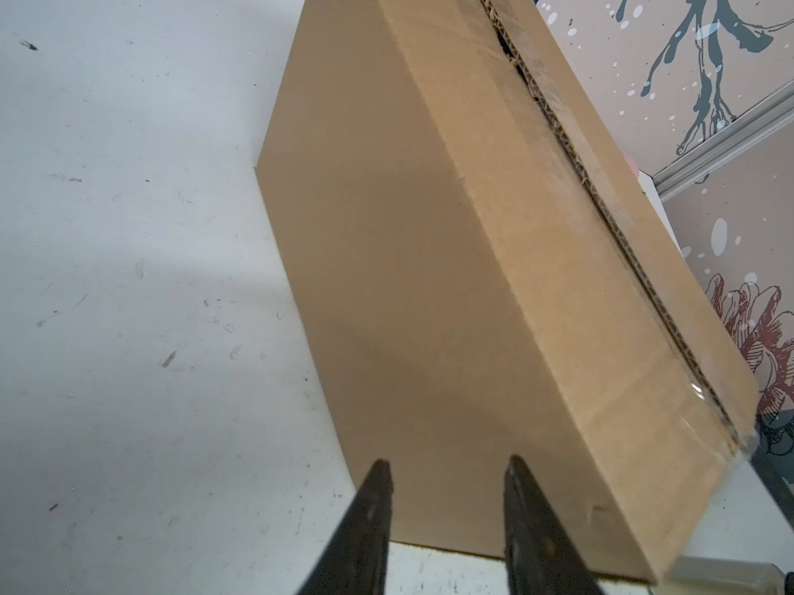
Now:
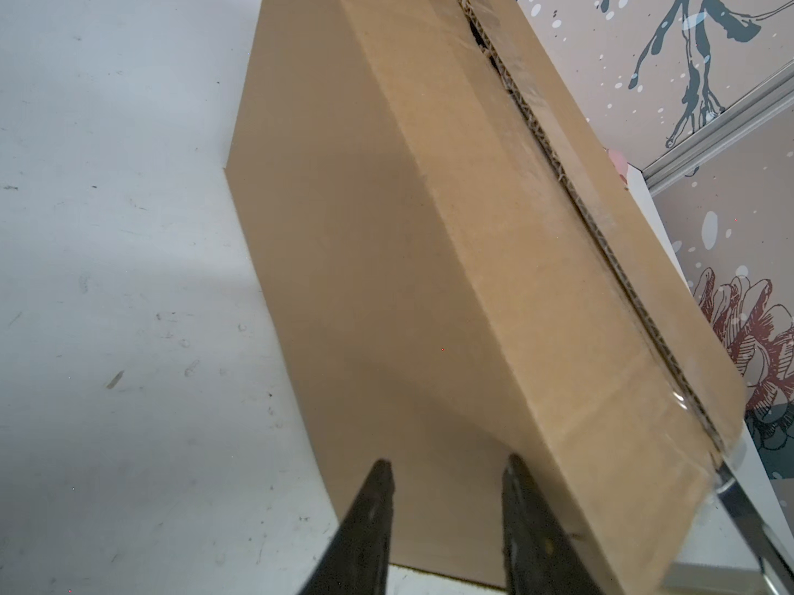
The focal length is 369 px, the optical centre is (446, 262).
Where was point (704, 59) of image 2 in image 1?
[717, 68]
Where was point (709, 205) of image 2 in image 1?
[718, 212]
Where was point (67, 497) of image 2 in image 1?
[130, 463]
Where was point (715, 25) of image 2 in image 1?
[728, 36]
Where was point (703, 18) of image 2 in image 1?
[716, 28]
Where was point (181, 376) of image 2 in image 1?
[226, 359]
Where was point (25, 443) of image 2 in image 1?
[92, 413]
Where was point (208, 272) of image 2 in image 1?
[249, 262]
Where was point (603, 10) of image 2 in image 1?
[618, 19]
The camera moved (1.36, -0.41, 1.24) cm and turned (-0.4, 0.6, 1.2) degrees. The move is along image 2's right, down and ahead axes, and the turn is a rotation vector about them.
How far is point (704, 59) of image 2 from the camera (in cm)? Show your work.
Same point in image 1: (717, 68)
Lens distortion: small, but non-square pixels can throw off triangulation
Depth ≈ 57.7 cm
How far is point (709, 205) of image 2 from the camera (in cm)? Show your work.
Same point in image 1: (718, 212)
Lens distortion: small
With the camera's turn undone = (718, 212) rotated by (0.4, -0.6, -1.2) degrees = (711, 204)
Shift in x = 711 − 709 = 2 px, too small to triangulate
Depth ≈ 67.2 cm
